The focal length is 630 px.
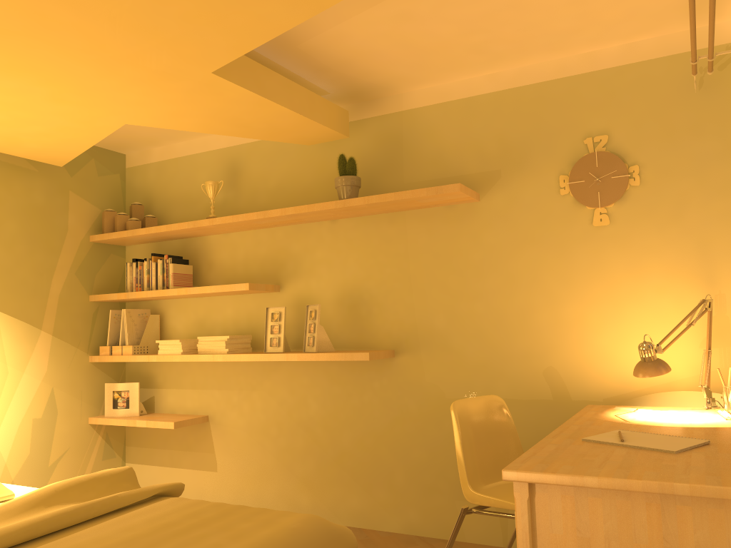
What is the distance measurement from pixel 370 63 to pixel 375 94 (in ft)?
1.40

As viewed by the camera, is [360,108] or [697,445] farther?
[360,108]

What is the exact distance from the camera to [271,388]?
12.6 feet

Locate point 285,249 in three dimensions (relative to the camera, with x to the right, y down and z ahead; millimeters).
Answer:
(-484, -150, 3846)

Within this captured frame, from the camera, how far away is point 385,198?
321 cm

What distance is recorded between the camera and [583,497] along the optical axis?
1.59 metres

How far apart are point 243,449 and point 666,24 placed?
3.22m

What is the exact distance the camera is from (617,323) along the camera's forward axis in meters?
2.94

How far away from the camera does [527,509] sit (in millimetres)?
1634

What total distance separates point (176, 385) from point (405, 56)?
8.42 feet

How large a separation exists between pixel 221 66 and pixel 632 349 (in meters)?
2.18

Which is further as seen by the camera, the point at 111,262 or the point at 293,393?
the point at 111,262

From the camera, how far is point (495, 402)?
9.17ft

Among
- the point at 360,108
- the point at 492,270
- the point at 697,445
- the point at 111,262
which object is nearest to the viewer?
the point at 697,445

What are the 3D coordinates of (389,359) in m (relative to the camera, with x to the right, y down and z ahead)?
(0.13, 0.47, 3.47)

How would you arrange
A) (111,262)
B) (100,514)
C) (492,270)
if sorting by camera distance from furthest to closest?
(111,262) → (492,270) → (100,514)

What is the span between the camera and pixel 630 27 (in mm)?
2831

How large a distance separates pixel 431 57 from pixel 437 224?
2.79ft

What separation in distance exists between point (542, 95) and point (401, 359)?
1.55 metres

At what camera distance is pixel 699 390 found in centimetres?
276

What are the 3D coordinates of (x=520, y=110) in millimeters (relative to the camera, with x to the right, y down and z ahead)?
(785, -832, 3215)

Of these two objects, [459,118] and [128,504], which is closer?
[128,504]

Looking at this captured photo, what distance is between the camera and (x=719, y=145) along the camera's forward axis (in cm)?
278
